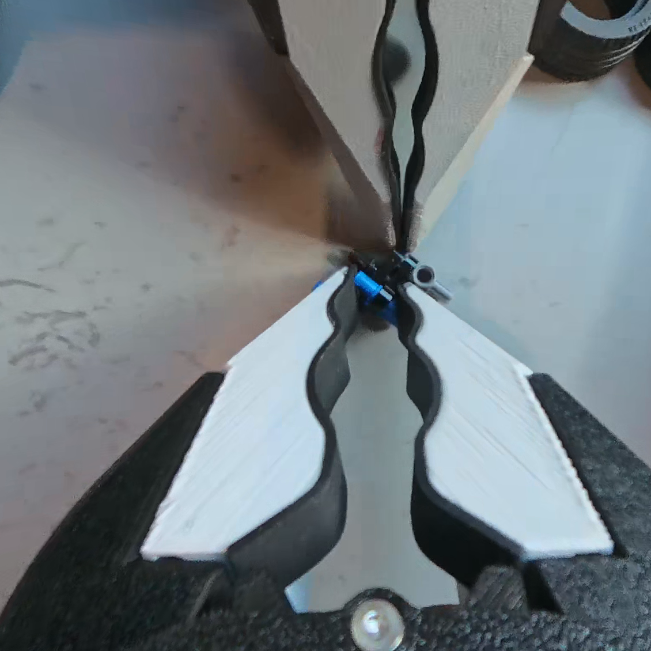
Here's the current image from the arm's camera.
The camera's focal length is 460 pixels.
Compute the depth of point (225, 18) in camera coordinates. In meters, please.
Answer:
0.165 m
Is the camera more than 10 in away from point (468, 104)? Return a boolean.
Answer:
False
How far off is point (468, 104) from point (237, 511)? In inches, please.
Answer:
4.0 in
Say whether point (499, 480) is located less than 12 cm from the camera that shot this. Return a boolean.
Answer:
True
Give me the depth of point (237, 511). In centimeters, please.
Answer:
7.0 cm
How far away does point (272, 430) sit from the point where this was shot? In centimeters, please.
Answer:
8.4 cm
